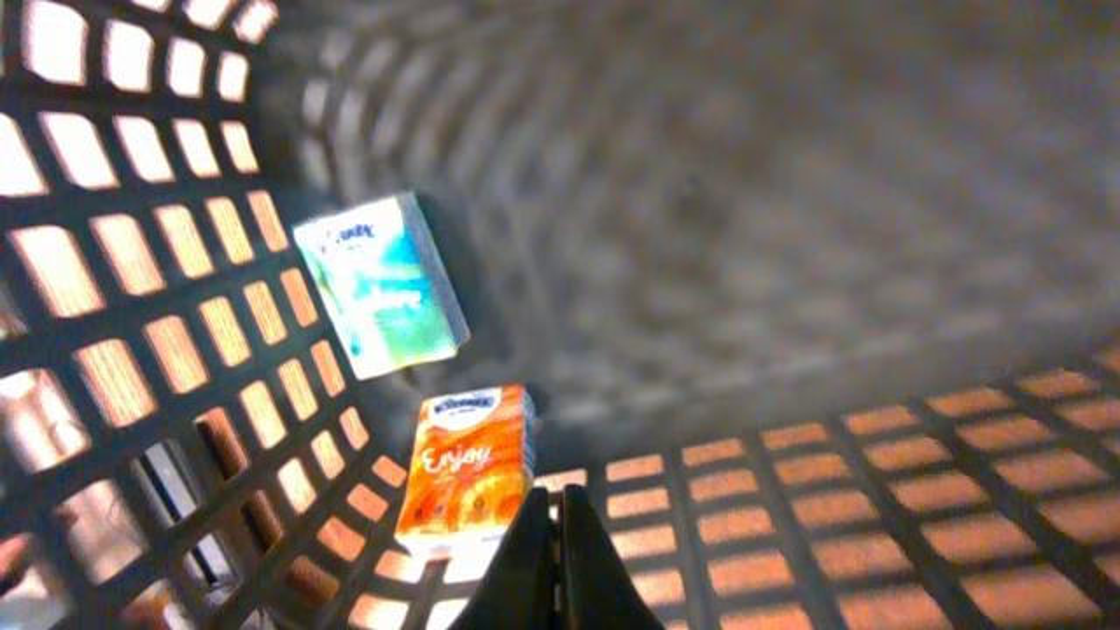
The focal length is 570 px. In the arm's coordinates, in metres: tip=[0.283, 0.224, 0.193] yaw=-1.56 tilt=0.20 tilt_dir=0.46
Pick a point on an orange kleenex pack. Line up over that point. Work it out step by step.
Orange kleenex pack: at (473, 454)
Spot straight below the gripper: (594, 290)
Gap right in the image ~ -0.049 m
Gap up in the image ~ -0.063 m
Image right, in the arm's axes = (cos(yaw), sin(yaw)) = (cos(-1.56), sin(-1.56)) = (0.011, -1.000)
Image up, in the arm's axes = (-sin(yaw), cos(yaw)) = (1.000, 0.011)
Move = gap right * image right + gap up * image up = -0.049 * (0.011, -1.000) + (-0.063) * (1.000, 0.011) = (-0.064, 0.048) m
New position = tip + move = (0.283, 0.224) + (-0.064, 0.048) = (0.219, 0.272) m
Distance to move = sqrt((-0.064)**2 + 0.048**2) = 0.080 m
Lined up to begin with (within 0.02 m)? 0.080 >= 0.02, so no
